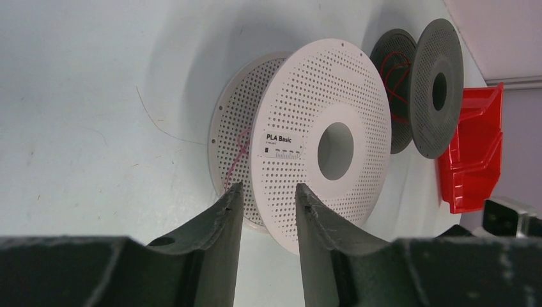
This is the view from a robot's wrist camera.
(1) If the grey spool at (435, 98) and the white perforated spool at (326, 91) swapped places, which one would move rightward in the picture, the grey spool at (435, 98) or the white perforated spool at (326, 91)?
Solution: the white perforated spool
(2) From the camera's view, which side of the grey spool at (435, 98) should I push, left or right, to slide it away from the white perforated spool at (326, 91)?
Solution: left
